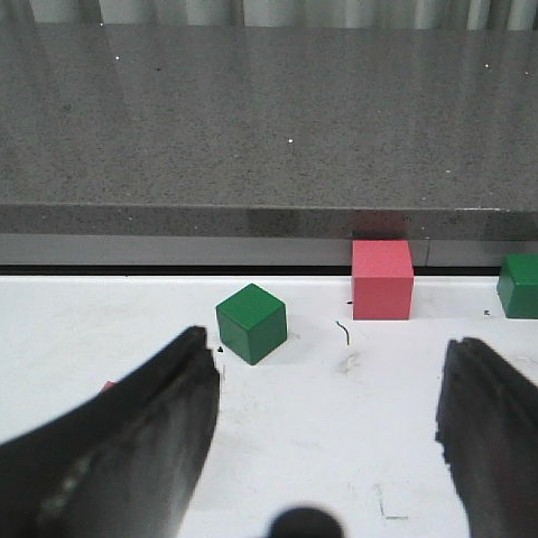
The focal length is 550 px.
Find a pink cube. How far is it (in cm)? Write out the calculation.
Position in the image: (381, 269)
Endpoints: (382, 240), (382, 318)
Span in the image = 318 - 240 = 78 px
True span ≈ 8.2 cm
Depth = focal length · true span / span in the image = 550 · 8.2 / 78 = 57.8 cm
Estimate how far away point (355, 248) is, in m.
0.571
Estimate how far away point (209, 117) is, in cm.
73.8
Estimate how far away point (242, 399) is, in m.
0.493
